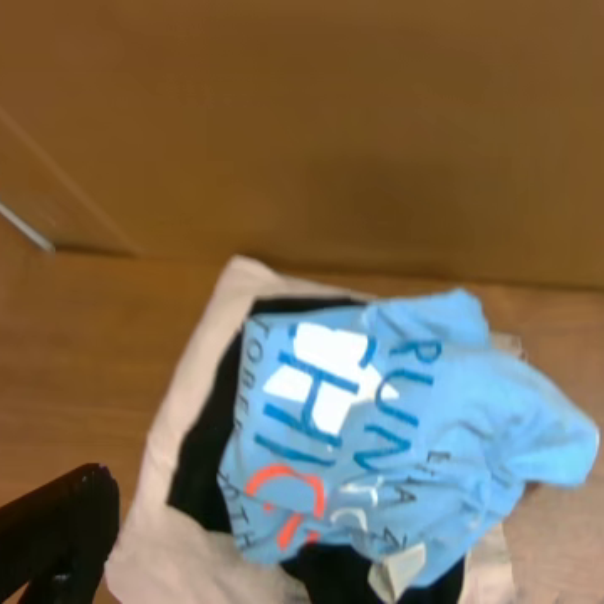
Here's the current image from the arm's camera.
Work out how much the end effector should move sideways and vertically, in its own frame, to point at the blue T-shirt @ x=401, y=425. right 1.3 centimeters, down 14.0 centimeters
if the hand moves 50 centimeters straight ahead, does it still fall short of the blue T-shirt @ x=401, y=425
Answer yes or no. no
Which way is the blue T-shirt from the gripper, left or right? right
